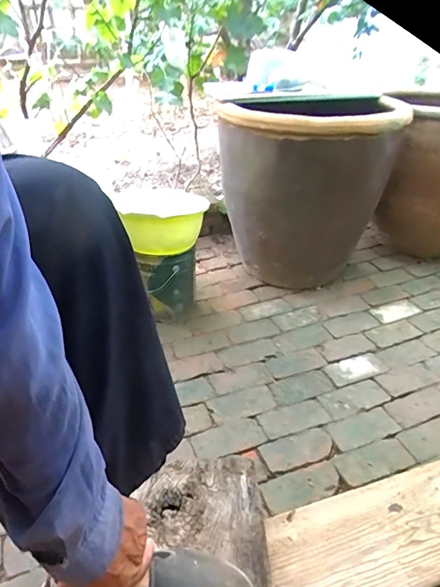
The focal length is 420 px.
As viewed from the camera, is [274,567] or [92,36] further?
[92,36]

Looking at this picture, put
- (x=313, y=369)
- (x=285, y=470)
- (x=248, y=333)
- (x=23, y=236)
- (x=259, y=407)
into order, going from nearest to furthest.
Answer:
(x=23, y=236), (x=285, y=470), (x=259, y=407), (x=313, y=369), (x=248, y=333)

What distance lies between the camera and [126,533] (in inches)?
16.72

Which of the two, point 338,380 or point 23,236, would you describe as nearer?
point 23,236

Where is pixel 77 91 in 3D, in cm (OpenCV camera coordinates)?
(-84.5, -120.2, 249.0)

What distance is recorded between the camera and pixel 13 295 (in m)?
0.280

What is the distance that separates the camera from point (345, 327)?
1942 mm

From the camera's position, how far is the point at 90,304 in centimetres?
37.9

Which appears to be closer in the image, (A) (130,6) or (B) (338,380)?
(B) (338,380)

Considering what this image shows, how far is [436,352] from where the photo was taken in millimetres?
1847

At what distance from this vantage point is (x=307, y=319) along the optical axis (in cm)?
195.9

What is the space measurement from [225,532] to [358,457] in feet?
2.794

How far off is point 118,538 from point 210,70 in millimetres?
2316

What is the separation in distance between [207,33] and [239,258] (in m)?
1.304

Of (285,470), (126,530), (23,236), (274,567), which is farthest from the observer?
(285,470)

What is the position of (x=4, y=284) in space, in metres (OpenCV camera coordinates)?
(-0.140, -0.006, 0.271)

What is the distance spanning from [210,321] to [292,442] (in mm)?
680

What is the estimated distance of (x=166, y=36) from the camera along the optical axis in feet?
7.004

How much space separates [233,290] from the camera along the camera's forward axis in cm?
212.0

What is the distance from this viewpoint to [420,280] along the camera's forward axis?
248.5cm

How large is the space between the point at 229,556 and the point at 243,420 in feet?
2.902

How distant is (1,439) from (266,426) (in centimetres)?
121.3

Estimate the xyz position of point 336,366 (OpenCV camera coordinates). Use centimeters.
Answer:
(47.2, 29.5, 170.1)
